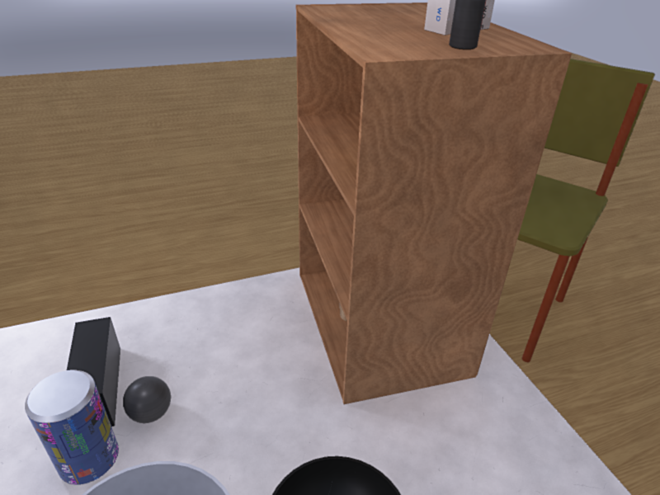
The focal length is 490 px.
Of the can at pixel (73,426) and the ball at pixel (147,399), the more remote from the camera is the ball.
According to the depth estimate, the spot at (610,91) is 146.2 centimetres from the camera.
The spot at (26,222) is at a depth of 223.0 centimetres.
